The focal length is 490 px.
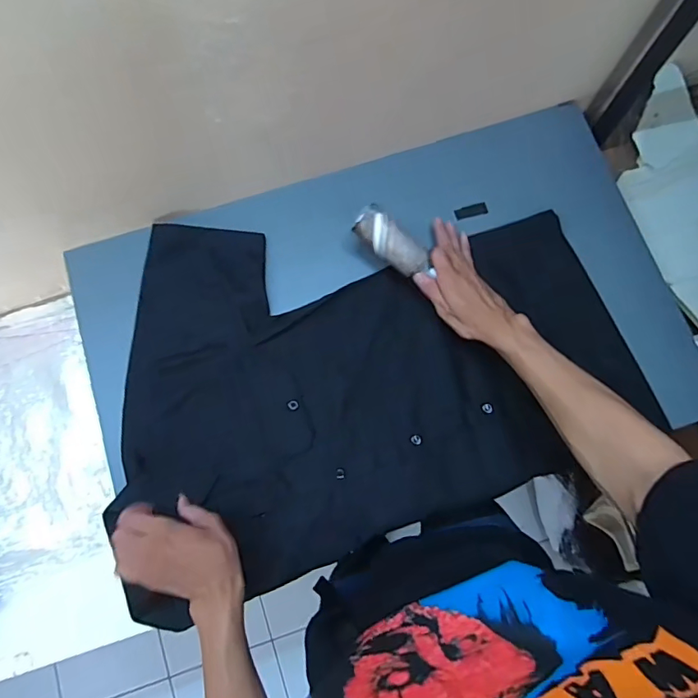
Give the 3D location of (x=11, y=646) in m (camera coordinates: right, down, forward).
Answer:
(-0.518, 0.456, 0.750)

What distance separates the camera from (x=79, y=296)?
2.355 feet

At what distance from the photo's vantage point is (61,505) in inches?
31.00

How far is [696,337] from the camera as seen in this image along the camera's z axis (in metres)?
0.704

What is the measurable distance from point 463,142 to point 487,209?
12.6 centimetres

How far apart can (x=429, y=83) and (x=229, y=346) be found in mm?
489

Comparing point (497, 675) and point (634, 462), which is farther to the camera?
point (634, 462)

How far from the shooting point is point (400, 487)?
64.7cm

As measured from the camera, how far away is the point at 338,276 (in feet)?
2.338

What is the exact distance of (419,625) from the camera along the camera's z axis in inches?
17.74

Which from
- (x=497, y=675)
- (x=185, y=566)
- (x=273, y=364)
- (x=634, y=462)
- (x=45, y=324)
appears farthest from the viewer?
(x=45, y=324)

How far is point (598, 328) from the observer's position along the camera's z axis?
0.695 meters

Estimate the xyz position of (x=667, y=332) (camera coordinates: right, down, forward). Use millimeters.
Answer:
(462, -23, 711)

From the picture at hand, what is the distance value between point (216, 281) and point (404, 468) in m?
0.372

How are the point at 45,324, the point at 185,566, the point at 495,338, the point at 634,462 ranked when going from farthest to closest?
the point at 45,324, the point at 495,338, the point at 185,566, the point at 634,462

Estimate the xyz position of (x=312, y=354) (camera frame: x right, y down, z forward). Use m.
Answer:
(-0.051, 0.007, 0.682)

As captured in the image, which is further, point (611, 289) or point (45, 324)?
point (45, 324)

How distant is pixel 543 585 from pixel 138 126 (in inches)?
30.12

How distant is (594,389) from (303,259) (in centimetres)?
41.9

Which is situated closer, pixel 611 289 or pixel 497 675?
pixel 497 675

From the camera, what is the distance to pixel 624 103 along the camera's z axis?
27.99 inches

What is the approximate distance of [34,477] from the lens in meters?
0.806

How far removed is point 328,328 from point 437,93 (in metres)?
0.395
